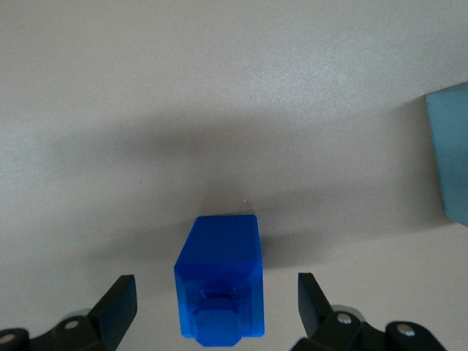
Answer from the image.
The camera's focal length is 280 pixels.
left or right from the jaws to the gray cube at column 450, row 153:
right
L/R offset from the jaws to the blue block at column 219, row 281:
0.1 cm to the right
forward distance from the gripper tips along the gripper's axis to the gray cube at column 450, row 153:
3.0 cm
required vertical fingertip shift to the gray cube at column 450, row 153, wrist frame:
6.4 cm up
